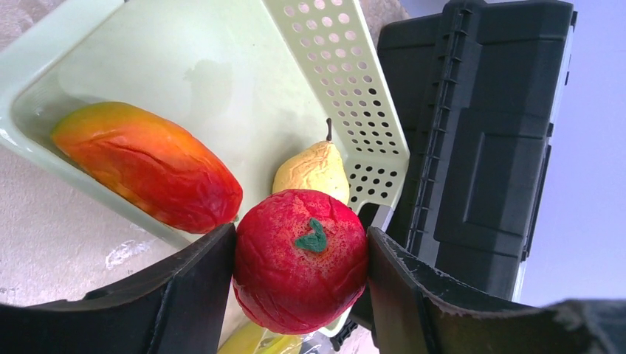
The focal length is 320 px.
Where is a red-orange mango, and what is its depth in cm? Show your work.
Pixel: (147, 166)
Opposite edges: (74, 112), (236, 217)
Apparent size = sqrt((236 - 74)^2 + (217 - 112)^2) = 193 px
Actual size: about 10.8 cm
Distance = focal length * actual size / apparent size = 320 * 10.8 / 193 = 17.9 cm
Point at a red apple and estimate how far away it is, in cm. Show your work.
Pixel: (302, 259)
Opposite edges: (295, 334), (306, 189)
Apparent size = sqrt((306 - 295)^2 + (334 - 189)^2) = 145 px
Actual size: about 5.8 cm
Distance = focal length * actual size / apparent size = 320 * 5.8 / 145 = 12.8 cm
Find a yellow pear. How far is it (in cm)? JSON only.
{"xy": [314, 170], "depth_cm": 27.4}
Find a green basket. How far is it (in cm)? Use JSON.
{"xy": [133, 51], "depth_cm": 19.5}
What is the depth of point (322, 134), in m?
0.357
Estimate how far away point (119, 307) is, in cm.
5.9
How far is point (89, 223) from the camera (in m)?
0.193
